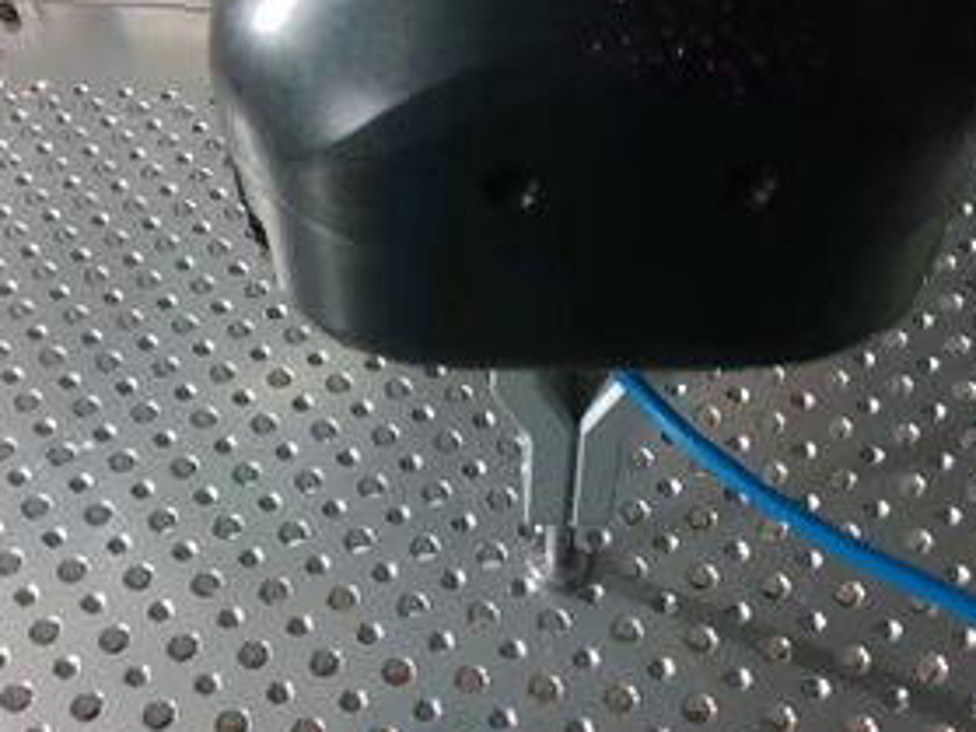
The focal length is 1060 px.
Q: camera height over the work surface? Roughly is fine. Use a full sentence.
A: The camera is 264 millimetres above the work surface.
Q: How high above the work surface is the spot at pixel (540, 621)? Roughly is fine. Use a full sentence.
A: Relative to the work surface, the height of the spot at pixel (540, 621) is 0 millimetres.
